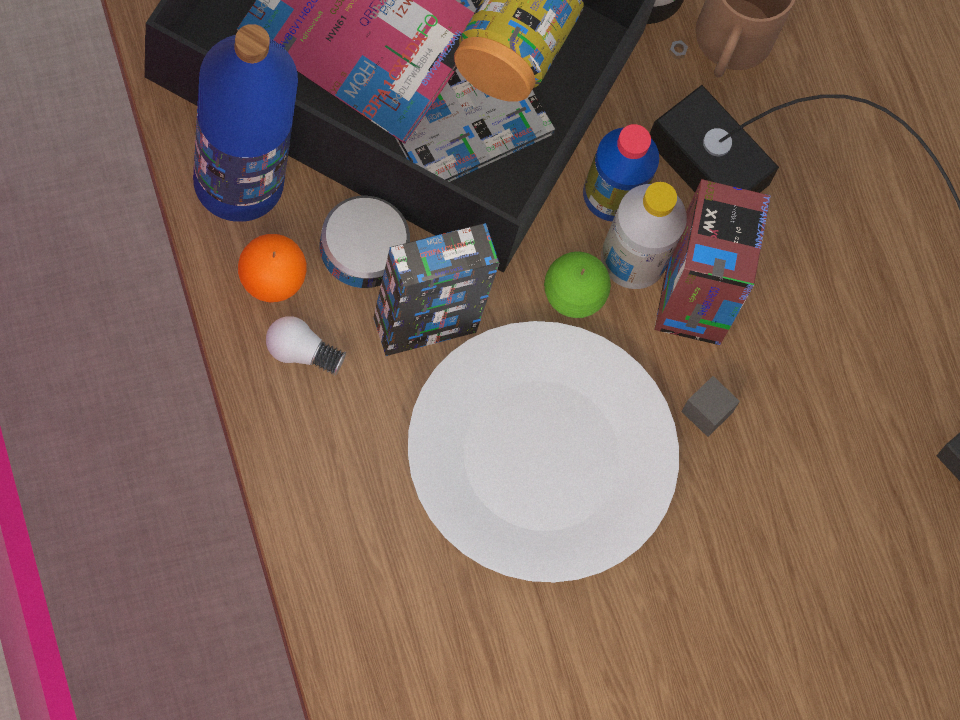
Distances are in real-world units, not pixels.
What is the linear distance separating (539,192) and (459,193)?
0.08 meters

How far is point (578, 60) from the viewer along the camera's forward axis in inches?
115.80

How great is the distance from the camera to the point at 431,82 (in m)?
2.85

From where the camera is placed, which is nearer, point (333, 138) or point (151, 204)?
point (333, 138)

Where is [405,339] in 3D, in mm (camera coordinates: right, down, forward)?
(-70, -19, 2786)

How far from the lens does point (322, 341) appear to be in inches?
109.56

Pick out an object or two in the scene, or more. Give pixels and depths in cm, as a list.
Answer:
- box [435, 289]: 267.7 cm
- block [710, 406]: 279.9 cm

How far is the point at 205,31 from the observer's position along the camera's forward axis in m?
2.90

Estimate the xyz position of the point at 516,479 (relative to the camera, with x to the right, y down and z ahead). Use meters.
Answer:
(0.034, 0.113, 2.786)

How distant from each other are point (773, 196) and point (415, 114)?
0.37m

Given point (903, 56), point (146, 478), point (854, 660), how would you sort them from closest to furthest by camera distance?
point (854, 660)
point (903, 56)
point (146, 478)

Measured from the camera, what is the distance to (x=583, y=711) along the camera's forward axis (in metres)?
2.72

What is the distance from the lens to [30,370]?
3.40 meters

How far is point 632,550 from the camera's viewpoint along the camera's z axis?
275.7 centimetres

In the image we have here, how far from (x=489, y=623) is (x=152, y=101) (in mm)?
610

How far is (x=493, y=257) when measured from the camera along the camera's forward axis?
2664 millimetres

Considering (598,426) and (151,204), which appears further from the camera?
(151,204)

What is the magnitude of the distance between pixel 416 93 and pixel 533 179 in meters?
0.15
